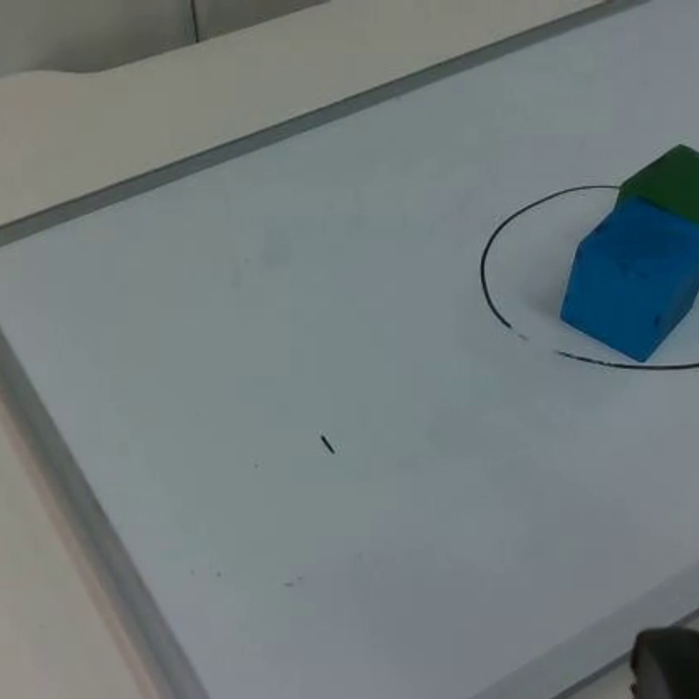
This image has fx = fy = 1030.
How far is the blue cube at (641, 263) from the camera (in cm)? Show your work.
Physical span ~ 6.7 cm
Edges: (601, 340), (668, 213)
Span in pixels = sqrt((668 - 601)**2 + (340 - 213)**2) = 144 px
Distance = focal length * physical span / span in pixels = 1030 * 6.7 / 144 = 47.9 cm
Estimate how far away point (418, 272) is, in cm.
55.7
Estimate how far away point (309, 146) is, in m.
0.635
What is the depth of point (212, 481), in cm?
47.1
